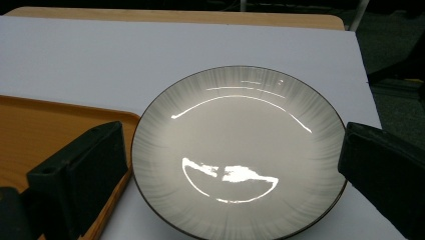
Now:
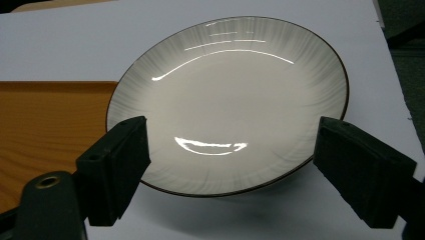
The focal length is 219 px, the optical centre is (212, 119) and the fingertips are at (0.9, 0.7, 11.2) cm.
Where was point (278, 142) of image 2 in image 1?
[288, 192]
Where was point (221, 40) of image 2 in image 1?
[234, 85]
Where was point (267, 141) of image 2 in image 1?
[278, 191]
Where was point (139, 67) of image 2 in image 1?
[159, 103]
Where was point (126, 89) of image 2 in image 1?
[146, 124]
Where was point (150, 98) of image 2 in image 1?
[168, 135]
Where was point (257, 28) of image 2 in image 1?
[268, 80]
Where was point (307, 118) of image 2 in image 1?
[315, 172]
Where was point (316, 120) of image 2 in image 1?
[324, 174]
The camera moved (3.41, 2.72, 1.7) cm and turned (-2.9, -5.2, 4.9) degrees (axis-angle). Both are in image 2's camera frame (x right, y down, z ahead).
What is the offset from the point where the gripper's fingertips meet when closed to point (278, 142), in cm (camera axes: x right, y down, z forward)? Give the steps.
In image 1: (288, 192)
Lens distortion: small
Without the rotation = (288, 192) rotated by (2.9, 5.2, -4.9) degrees = (315, 175)
Shift in x = 315 - 278 = 37 px
Pixels from centre = 315 - 212 = 103 px
Depth = (focal length * move right - pixels from centre * move ahead) / shift = (219 * 3.41 - 103 * 1.7) / 37 = (746.79 - 175.1) / 37 = 571.69 / 37 = 15.5 cm
Right of the camera = (x - centre x) * depth / focal length = (278 - 212) * 15.5 / 219 = 4.7 cm
Down from the camera = (y - centre y) * depth / focal length = (142 - 119) * 15.5 / 219 = 1.6 cm
Offset = (right, down, depth) - fingertips = (4.7, 1.6, 15.5) - (0.9, 0.7, 11.2) = (3.8, 0.9, 4.3) cm
If I closed now, would that point be between the fingertips? no
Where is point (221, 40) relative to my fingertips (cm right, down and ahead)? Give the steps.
In image 1: (234, 85)
Lens distortion: small
Without the rotation = (234, 85) rotated by (2.9, 5.2, -4.9) degrees = (251, 70)
Shift in x = 251 - 221 = 30 px
Pixels from centre = 251 - 212 = 39 px
Depth = (focal length * move right - pixels from centre * move ahead) / shift = (219 * 3.41 - 39 * 1.7) / 30 = (746.79 - 66.3) / 30 = 680.49 / 30 = 22.7 cm
Right of the camera = (x - centre x) * depth / focal length = (221 - 212) * 22.7 / 219 = 0.9 cm
Down from the camera = (y - centre y) * depth / focal length = (40 - 119) * 22.7 / 219 = -8.2 cm
Offset = (right, down, depth) - fingertips = (0.9, -8.2, 22.7) - (0.9, 0.7, 11.2) = (0.0, -8.9, 11.5) cm
If I closed now, would that point be between the fingertips? no
